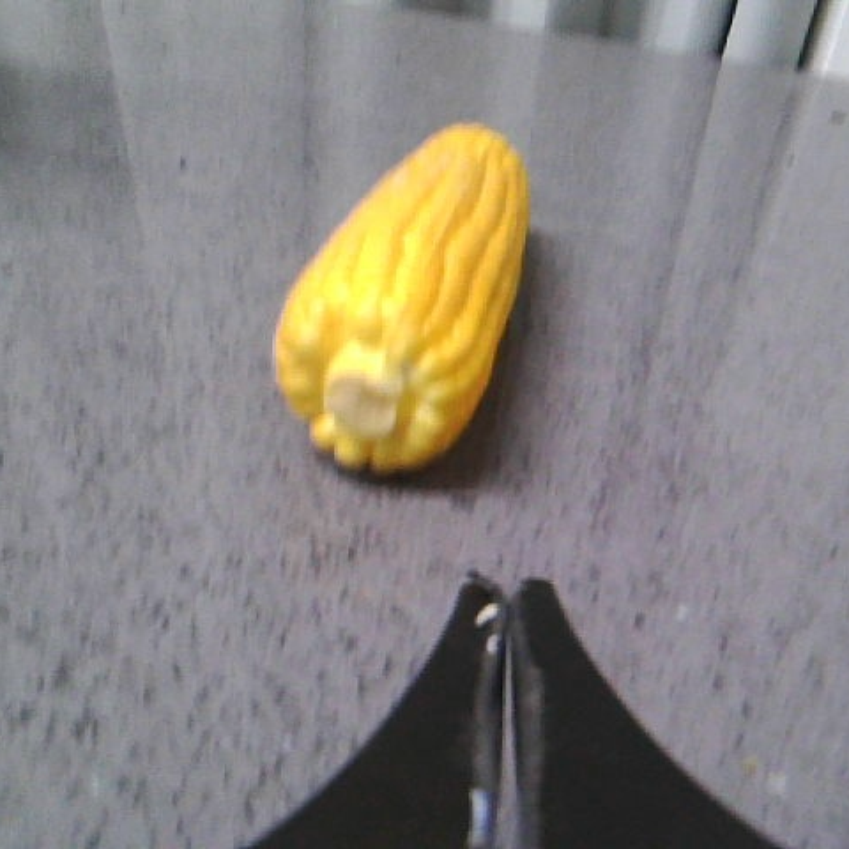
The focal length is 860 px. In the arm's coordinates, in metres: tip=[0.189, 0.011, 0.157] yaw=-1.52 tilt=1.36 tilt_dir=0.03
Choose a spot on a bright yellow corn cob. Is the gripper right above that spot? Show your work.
Bright yellow corn cob: pixel (393, 317)
Going straight down, the gripper lands at: (487, 837)
Gap right in the picture ~ -0.024 m
Gap up in the picture ~ 0.085 m
Picture right, in the arm's axes = (cos(yaw), sin(yaw)) = (cos(-1.52), sin(-1.52)) = (0.051, -0.999)
Picture up, in the arm's axes = (-sin(yaw), cos(yaw)) = (0.999, 0.051)
Move = gap right * picture right + gap up * picture up = -0.024 * (0.051, -0.999) + 0.085 * (0.999, 0.051) = (0.084, 0.028) m
Goal = tip + move = (0.189, 0.011) + (0.084, 0.028) = (0.273, 0.039) m
Distance to move = sqrt(0.084**2 + 0.028**2) = 0.089 m
Lined up (within 0.02 m)? 0.089 >= 0.02, so no
